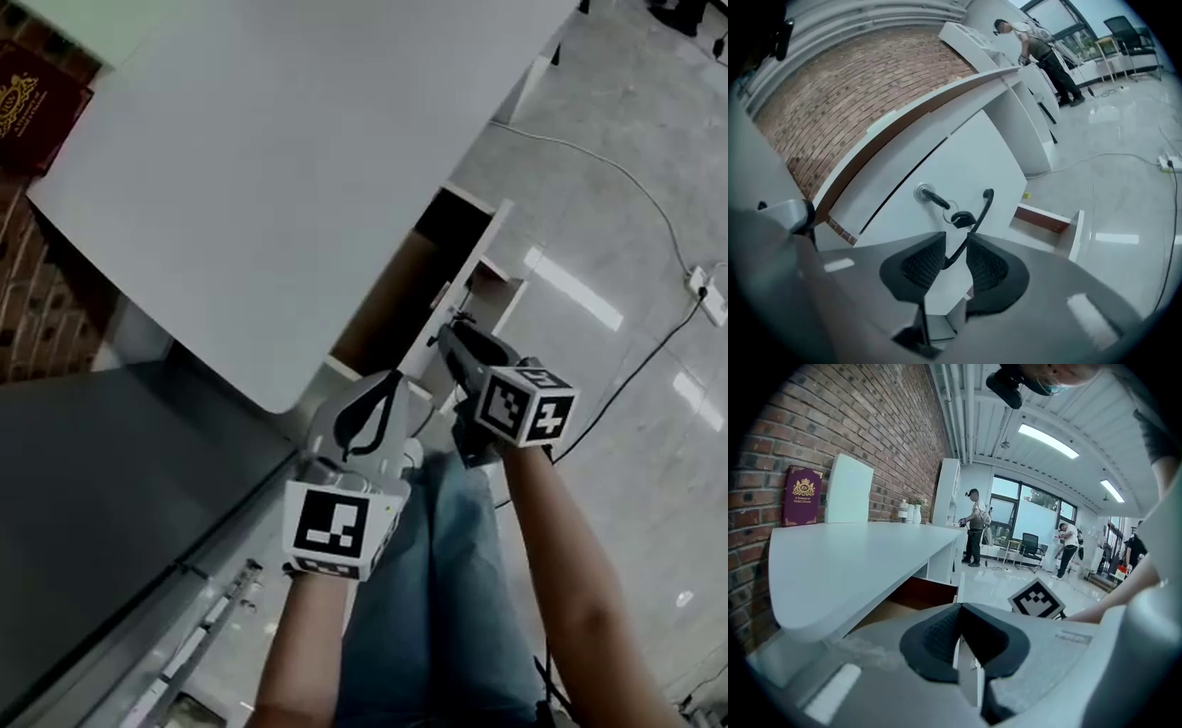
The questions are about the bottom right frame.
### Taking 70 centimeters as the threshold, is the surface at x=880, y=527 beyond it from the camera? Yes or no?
No.

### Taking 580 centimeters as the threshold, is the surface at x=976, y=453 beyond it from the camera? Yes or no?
No.

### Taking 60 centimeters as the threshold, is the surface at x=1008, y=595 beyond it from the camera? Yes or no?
Yes.

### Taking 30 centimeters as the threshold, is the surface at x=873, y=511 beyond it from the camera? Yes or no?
Yes.

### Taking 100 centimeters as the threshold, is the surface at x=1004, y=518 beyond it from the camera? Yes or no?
Yes.

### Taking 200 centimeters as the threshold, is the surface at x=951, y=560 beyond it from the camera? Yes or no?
No.

